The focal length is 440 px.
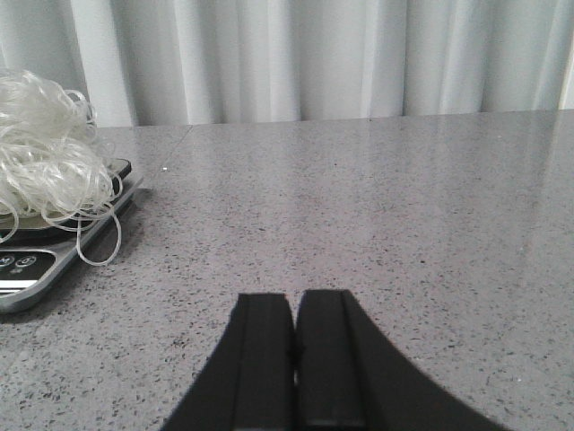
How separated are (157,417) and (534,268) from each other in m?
0.249

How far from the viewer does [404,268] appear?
0.992 feet

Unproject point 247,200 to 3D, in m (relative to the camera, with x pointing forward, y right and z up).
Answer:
(0.417, -0.035, 0.004)

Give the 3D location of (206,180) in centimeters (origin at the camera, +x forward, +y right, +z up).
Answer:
(47.1, -8.3, 2.7)

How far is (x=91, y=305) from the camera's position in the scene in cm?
27.8

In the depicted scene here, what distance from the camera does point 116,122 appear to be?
694 millimetres

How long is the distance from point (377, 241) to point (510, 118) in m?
0.440

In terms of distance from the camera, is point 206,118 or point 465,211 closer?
point 465,211

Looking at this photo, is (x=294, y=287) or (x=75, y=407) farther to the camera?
(x=294, y=287)

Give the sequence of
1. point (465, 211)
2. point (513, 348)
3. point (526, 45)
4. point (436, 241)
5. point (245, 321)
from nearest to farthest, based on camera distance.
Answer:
point (245, 321) → point (513, 348) → point (436, 241) → point (465, 211) → point (526, 45)

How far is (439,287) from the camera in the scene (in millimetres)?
281

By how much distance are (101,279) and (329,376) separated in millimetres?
262

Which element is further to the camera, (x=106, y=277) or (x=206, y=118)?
(x=206, y=118)

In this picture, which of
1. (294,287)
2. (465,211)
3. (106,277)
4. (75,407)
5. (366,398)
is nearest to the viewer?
(366,398)

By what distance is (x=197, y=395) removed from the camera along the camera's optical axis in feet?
0.234

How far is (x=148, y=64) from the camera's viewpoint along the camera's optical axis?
68.6cm

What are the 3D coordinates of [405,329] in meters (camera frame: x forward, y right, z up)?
(0.247, 0.068, -0.069)

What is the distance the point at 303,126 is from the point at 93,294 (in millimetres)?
441

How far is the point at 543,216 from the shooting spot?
1.194 feet

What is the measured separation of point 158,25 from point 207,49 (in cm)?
8.4

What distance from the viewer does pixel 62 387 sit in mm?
218

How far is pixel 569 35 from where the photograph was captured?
646mm

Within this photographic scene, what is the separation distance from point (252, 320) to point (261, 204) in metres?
0.315
